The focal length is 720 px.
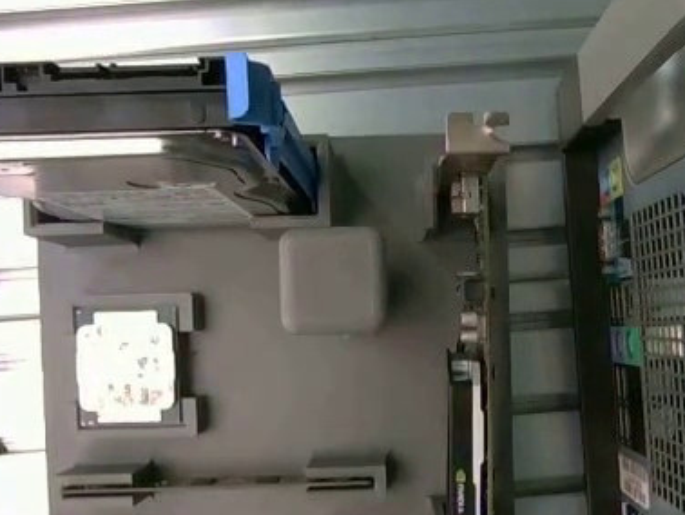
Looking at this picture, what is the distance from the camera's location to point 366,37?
35.2 centimetres

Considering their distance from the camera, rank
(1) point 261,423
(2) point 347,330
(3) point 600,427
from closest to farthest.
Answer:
(2) point 347,330, (3) point 600,427, (1) point 261,423

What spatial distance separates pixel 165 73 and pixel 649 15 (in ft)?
0.44

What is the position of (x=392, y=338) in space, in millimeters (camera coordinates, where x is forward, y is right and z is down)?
(332, 24, 38)

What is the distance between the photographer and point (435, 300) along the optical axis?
1.087ft

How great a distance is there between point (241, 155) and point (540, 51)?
0.20 metres

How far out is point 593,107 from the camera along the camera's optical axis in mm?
270

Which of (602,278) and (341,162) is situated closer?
(602,278)

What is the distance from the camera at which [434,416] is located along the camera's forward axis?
327mm

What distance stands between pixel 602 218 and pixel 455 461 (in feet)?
0.43

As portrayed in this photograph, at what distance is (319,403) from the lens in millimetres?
332

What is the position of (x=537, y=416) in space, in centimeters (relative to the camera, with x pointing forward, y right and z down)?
(32.7, 9.3, 7.5)

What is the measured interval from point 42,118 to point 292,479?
187mm

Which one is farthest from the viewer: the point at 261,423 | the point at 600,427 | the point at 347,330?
the point at 261,423

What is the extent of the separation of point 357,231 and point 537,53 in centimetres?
19.3

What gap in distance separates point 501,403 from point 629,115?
13.6 centimetres

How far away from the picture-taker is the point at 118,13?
0.36 m

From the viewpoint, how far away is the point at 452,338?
32.9cm

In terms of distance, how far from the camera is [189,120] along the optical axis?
7.59 inches

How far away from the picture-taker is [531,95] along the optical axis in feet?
1.12

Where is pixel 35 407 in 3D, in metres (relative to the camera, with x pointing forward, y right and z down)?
(0.350, -0.146, 0.072)

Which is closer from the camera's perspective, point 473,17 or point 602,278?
point 602,278

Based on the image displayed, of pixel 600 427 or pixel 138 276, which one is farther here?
pixel 138 276
